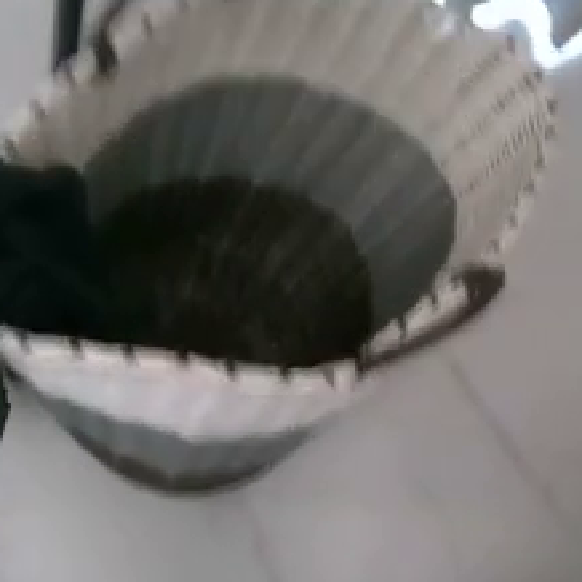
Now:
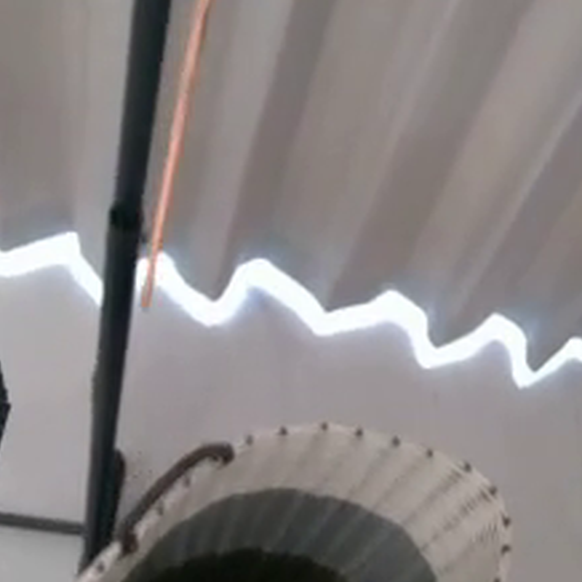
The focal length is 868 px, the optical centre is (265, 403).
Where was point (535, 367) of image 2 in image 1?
[558, 45]
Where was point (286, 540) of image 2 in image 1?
[280, 168]
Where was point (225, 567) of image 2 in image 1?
[208, 200]
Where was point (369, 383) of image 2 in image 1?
hidden
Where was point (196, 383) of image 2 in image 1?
hidden
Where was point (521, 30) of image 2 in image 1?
out of view
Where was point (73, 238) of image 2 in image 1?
out of view
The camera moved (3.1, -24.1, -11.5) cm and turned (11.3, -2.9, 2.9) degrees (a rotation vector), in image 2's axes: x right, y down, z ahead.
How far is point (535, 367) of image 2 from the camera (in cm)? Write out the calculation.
Same point in image 1: (558, 45)
Lens distortion: small
Corrected for the turn = (558, 45) rotated by (-11.3, 2.9, -2.9) degrees = (575, 214)
Shift in y = 214 - 367 = -153 px
Pixels from centre = 214 - 403 = -189 px
Depth = (focal length * move down - pixels from centre * move ahead) / shift = (868 * (-24.1) - (-189) * (-11.5)) / (-153) = (-20918.8 - 2173.5) / (-153) = -23092.3 / (-153) = 150.9 cm
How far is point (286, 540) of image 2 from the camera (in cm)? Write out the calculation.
Same point in image 1: (280, 168)
Lens distortion: small
Corrected for the turn = (280, 168) rotated by (-11.3, 2.9, -2.9) degrees = (316, 343)
Shift in y = 343 - 540 = -197 px
Pixels from centre = 343 - 403 = -60 px
Depth = (focal length * move down - pixels from centre * move ahead) / shift = (868 * (-24.1) - (-60) * (-11.5)) / (-197) = (-20918.8 - 690) / (-197) = -21608.8 / (-197) = 109.7 cm
